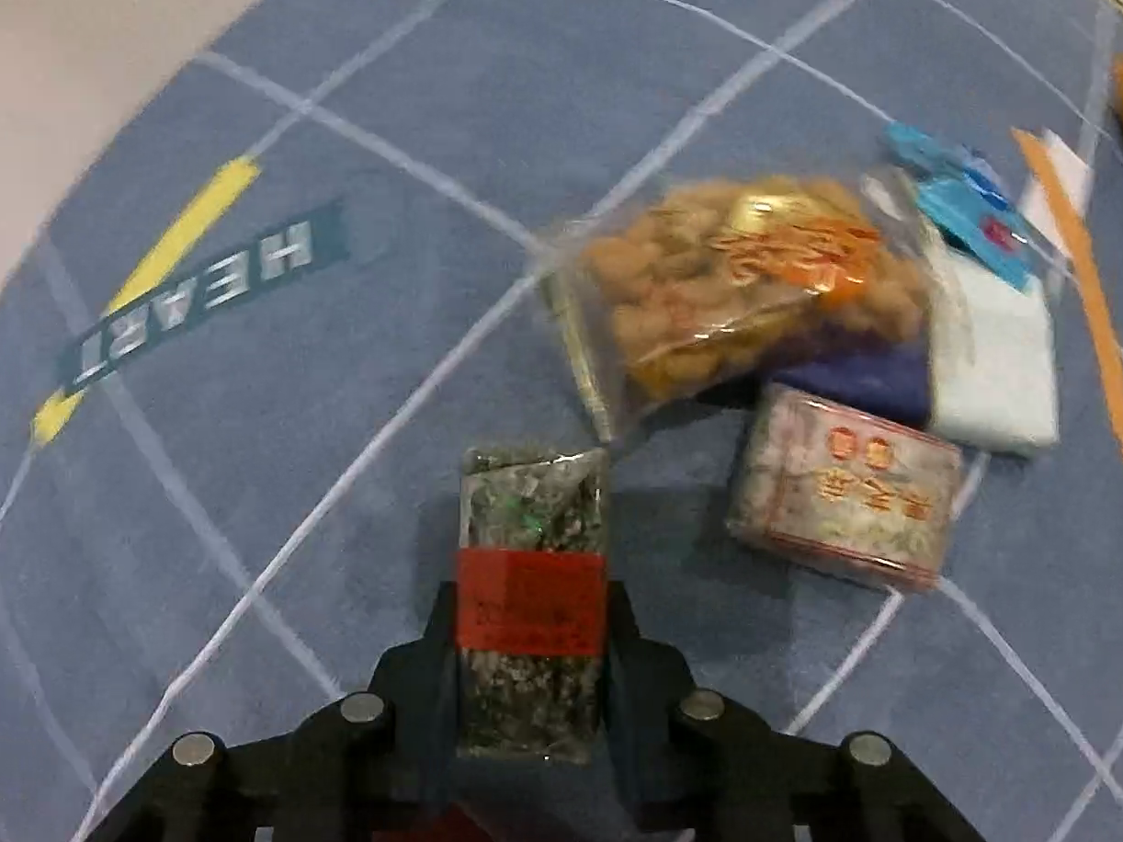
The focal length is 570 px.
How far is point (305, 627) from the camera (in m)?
0.137
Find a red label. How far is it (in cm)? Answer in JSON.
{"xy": [533, 604], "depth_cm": 9.8}
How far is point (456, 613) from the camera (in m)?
0.102
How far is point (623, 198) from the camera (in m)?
0.147
